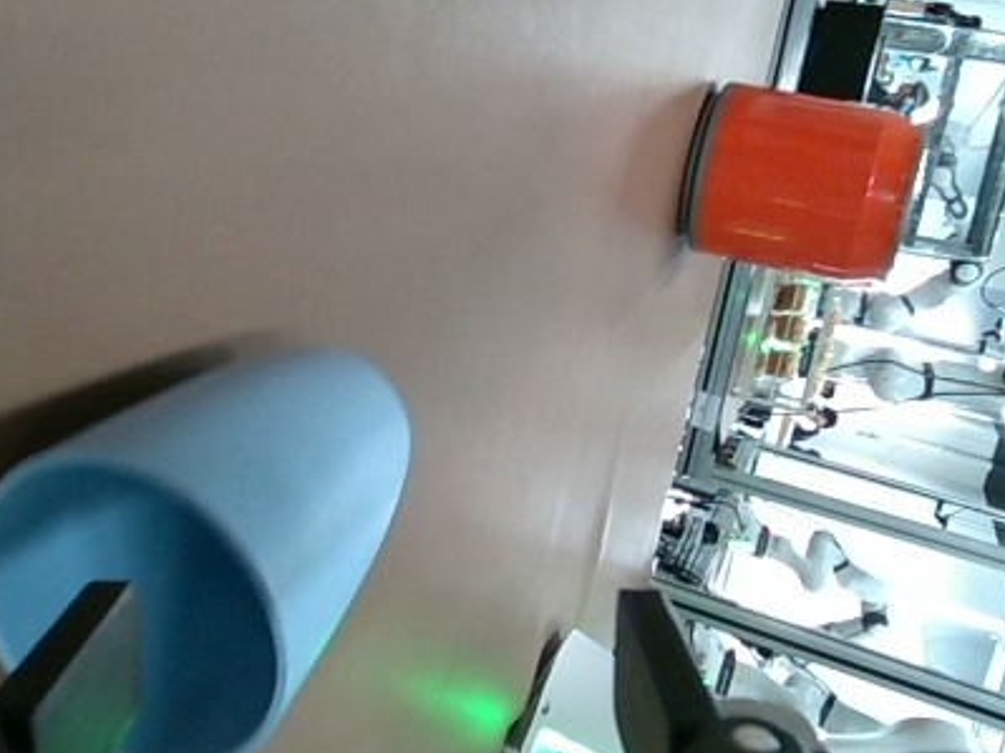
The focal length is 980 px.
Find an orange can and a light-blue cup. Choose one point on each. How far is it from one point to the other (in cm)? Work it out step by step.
Orange can: at (797, 182), depth ≈ 93.9 cm
Light-blue cup: at (243, 489), depth ≈ 20.7 cm
Offset across the image ≈ 41.3 cm
Depth offset = 93.9 - 20.7 = 73.2 cm
Distance = sqrt(offset across the image^2 + depth offset^2) = sqrt(41.3^2 + 73.2^2) = 84.0 cm
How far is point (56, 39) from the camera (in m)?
0.21
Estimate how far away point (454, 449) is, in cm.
51.3
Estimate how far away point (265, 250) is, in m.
0.30
